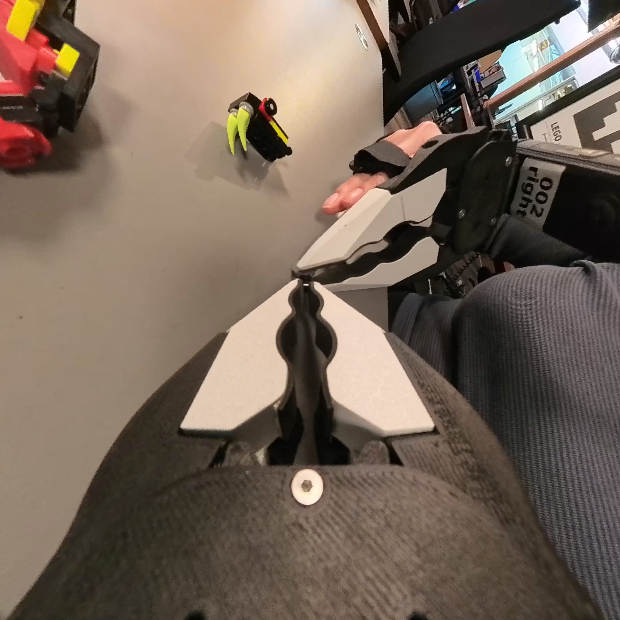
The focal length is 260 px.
Point column 159, row 65 is how far from the camera? Tell me briefly.
12.5 cm or so.
How far does point column 578, row 538 lie from the point of view of this shot? Tell me briefly.
14.9 cm or so.
Give the depth of point column 477, row 63 relative to the camera. Tell me briefly.
The depth is 361.8 cm.
Which one is less deep in the scene, point column 297, row 180 or point column 526, row 21? Tell me briefly.
Point column 297, row 180 is the nearer one.
What depth would a depth sensor at the camera report for point column 387, row 54? Tell me briefly.
73.3 cm.
